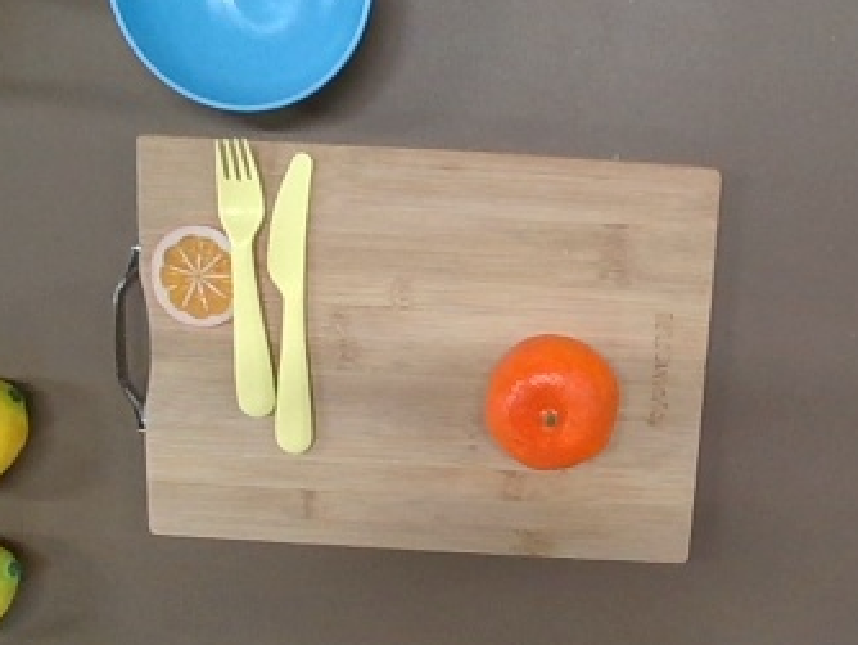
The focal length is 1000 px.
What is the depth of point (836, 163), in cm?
57.3
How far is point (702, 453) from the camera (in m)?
0.606
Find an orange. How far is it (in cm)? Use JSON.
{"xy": [553, 391], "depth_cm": 52.7}
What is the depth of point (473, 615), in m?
0.624
